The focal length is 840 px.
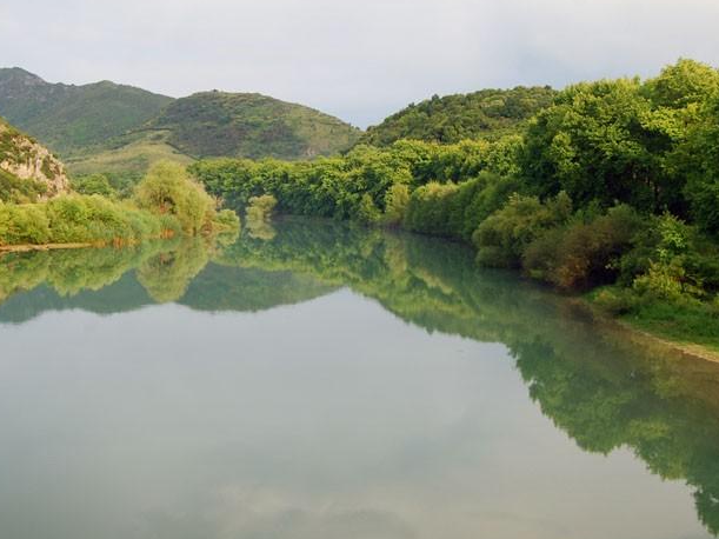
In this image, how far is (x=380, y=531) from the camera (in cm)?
1187

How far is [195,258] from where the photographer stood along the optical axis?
59.0 meters

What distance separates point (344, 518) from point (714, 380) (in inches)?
459

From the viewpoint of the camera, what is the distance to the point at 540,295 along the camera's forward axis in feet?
122

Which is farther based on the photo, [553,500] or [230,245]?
[230,245]

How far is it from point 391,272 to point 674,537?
40.6 m

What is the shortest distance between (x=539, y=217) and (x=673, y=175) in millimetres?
8660

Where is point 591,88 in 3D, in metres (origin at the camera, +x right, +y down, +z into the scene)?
(12.36, -9.63, 44.73)

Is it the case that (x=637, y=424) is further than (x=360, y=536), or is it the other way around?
(x=637, y=424)

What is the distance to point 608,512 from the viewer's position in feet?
41.5

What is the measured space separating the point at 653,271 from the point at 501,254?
19603 mm

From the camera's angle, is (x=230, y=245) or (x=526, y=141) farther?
(x=230, y=245)

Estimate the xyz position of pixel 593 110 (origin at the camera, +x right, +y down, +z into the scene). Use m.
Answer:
(11.77, -8.01, 42.17)

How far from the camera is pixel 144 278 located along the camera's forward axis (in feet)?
151

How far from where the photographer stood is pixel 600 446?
640 inches

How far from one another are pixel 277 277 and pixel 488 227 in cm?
1295

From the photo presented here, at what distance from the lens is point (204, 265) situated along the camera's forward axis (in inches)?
2164

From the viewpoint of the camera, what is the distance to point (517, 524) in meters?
12.1

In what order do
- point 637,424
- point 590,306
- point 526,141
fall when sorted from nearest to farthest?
1. point 637,424
2. point 590,306
3. point 526,141

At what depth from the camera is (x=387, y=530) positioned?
39.1 feet

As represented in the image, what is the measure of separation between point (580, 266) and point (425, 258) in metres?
25.3

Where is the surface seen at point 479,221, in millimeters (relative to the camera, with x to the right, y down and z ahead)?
(8737, -3467, 61045)

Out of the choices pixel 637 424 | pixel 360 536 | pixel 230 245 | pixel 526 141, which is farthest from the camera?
pixel 230 245
